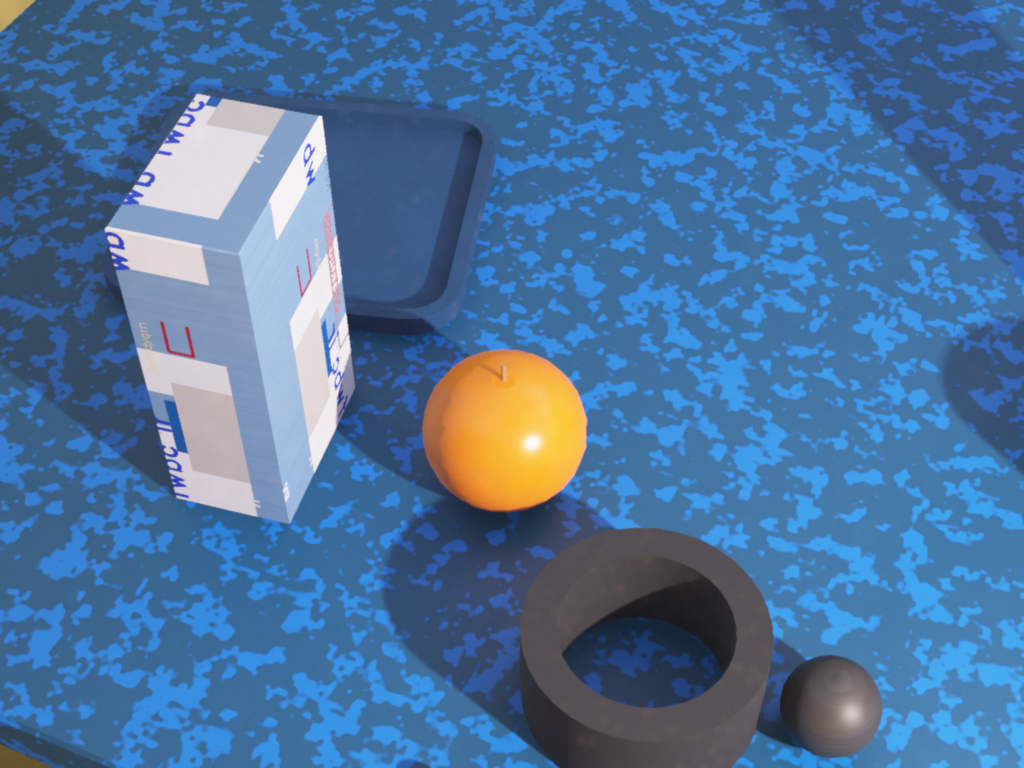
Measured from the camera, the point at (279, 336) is 0.702 meters away.
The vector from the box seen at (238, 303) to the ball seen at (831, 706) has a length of 0.296 meters.
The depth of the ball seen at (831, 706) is 0.655 meters.
